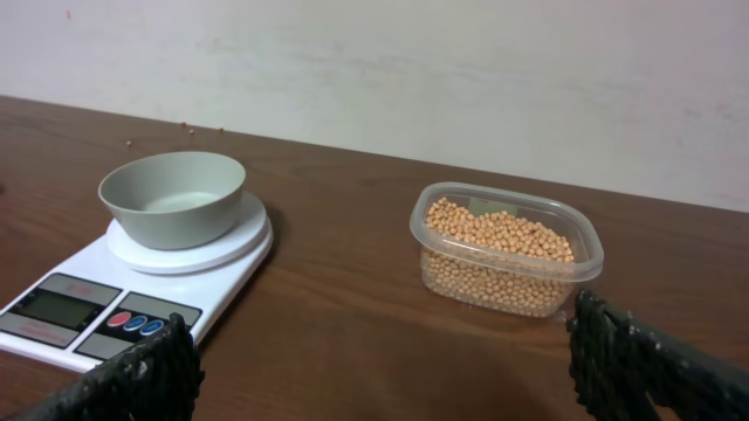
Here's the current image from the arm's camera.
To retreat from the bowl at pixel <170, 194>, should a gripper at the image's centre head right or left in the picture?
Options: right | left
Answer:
right
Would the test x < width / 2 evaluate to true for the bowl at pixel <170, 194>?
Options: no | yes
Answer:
yes
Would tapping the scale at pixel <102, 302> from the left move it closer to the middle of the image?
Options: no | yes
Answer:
yes
